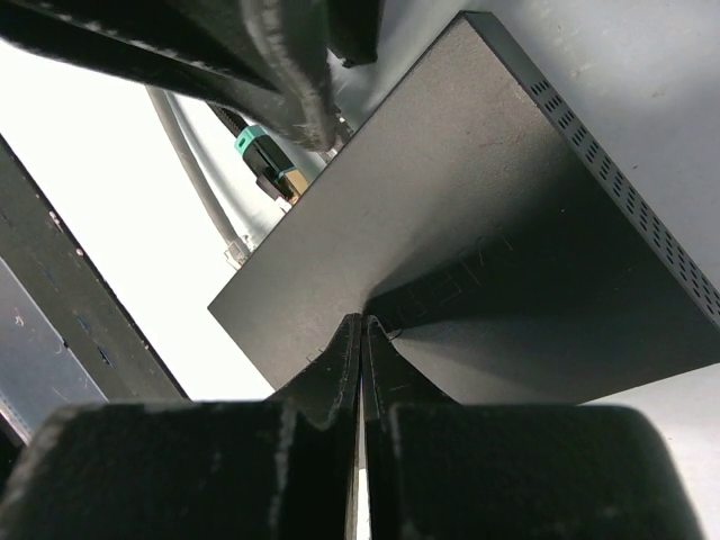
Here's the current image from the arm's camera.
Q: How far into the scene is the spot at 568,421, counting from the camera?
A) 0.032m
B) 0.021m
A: A) 0.032m
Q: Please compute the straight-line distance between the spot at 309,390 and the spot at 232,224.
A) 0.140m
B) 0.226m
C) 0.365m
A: A) 0.140m
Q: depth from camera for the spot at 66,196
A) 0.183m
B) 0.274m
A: B) 0.274m
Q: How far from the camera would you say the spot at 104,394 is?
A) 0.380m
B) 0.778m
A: A) 0.380m
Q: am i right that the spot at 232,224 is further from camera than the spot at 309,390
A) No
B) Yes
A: B) Yes
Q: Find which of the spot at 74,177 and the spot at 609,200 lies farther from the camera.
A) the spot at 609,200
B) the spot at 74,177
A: B) the spot at 74,177
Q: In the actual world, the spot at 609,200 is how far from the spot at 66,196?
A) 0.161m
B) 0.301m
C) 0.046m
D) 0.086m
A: B) 0.301m
